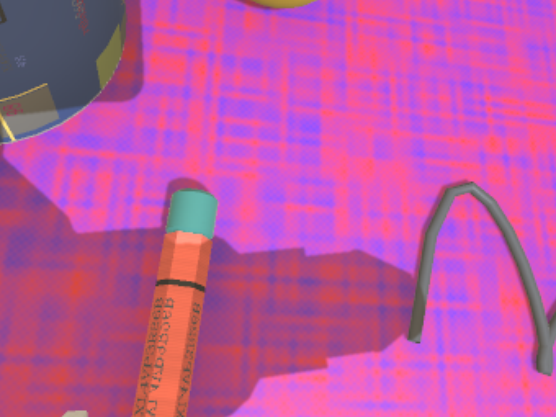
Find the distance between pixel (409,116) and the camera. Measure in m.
Around 0.156 m.

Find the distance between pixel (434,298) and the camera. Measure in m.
Around 0.142 m.

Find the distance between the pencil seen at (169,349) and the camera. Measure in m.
Around 0.116 m.

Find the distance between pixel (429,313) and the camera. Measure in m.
Around 0.140 m.

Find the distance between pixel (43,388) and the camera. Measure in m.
Around 0.119 m.

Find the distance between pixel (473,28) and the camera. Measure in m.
Around 0.170 m.

